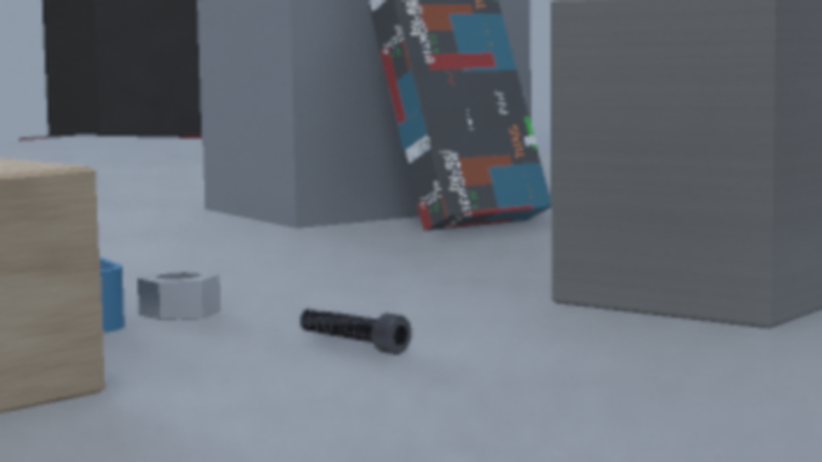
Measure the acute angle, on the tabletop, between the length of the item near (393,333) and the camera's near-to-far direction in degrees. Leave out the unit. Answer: 49
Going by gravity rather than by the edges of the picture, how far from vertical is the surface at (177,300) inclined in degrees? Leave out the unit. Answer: 0
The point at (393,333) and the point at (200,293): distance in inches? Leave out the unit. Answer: 2.8
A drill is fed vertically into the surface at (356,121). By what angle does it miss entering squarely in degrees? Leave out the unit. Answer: 90
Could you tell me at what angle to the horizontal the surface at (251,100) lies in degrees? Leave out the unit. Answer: 90
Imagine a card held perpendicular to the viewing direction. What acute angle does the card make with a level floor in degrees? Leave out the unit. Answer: 83
